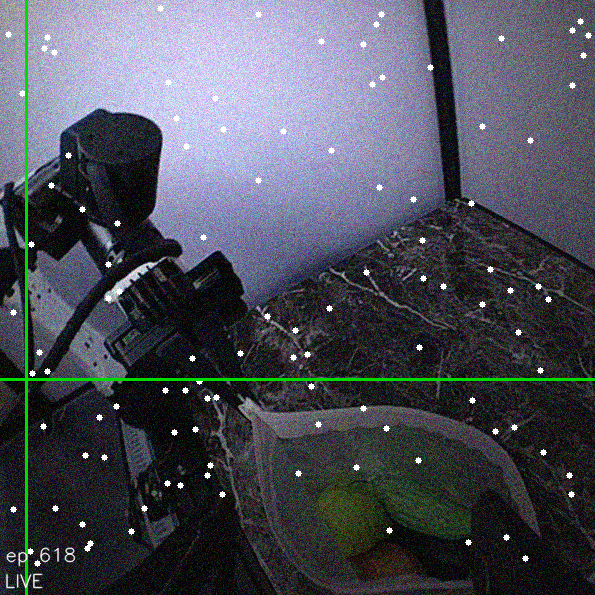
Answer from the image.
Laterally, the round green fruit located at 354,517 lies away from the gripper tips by 1 mm to the right.
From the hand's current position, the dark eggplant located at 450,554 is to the right.
